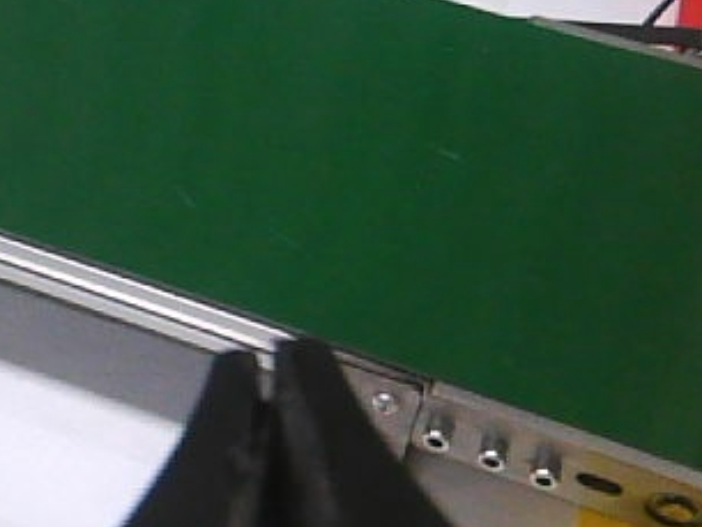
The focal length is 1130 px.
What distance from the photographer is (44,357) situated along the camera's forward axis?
371mm

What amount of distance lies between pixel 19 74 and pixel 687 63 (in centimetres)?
22.1

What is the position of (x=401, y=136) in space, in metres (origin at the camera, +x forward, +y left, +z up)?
(0.354, -0.016, 0.039)

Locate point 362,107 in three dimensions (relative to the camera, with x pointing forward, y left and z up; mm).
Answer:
(359, -4, 50)

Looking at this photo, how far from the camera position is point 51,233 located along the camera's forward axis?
0.314m

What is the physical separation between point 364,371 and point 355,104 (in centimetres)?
9.4

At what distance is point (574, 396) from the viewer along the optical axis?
30.8 centimetres

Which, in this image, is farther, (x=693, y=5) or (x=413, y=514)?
(x=693, y=5)

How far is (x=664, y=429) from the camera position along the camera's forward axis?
30.6 centimetres

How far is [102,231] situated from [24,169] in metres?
0.033

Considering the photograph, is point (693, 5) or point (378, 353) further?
point (693, 5)

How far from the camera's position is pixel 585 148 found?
1.184ft

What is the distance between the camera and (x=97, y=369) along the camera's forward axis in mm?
372

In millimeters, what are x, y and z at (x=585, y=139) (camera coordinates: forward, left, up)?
(363, -74, 39)

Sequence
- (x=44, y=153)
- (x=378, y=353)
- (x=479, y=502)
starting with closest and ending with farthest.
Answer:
(x=378, y=353) < (x=44, y=153) < (x=479, y=502)

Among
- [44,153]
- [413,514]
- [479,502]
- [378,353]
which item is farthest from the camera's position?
[479,502]

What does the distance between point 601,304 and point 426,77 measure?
9.5 centimetres

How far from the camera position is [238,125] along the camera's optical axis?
1.141 feet

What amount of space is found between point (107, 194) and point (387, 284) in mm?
85

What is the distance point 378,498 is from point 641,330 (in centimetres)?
25.0

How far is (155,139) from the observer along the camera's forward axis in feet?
1.113

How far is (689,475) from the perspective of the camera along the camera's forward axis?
11.76 inches

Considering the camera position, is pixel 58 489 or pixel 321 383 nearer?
pixel 321 383
